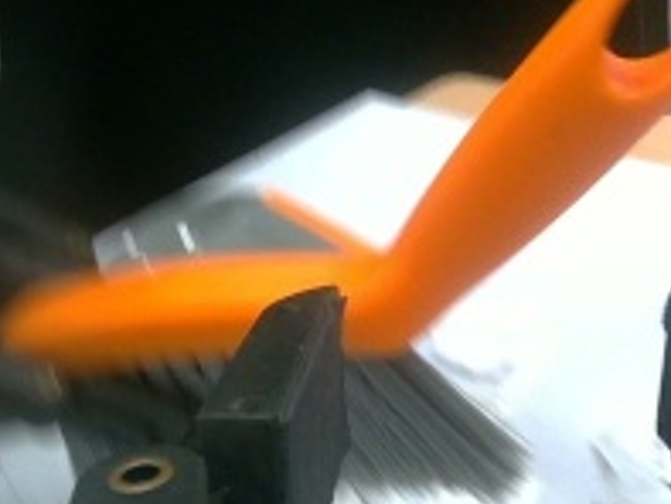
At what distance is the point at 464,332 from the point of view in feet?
1.203

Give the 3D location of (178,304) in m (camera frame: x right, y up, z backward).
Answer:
(-0.036, -0.013, -0.179)

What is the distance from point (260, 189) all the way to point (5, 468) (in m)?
0.270

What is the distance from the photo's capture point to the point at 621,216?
41.1cm

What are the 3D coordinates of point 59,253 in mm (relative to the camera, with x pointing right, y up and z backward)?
(-78, -1, -227)

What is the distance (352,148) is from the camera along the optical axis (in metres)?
0.600

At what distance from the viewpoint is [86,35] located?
2.672 ft

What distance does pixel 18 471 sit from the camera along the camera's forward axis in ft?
1.287

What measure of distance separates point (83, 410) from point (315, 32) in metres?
0.815

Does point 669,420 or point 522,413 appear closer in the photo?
point 669,420

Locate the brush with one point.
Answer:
(519, 151)

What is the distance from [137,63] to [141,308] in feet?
2.352

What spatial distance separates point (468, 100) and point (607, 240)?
30.1 cm

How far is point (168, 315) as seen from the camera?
0.179 meters

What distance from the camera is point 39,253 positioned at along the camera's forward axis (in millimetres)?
224

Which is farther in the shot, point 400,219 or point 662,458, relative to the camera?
point 400,219

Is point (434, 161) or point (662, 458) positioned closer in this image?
point (662, 458)

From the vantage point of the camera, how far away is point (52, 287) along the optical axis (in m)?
0.217
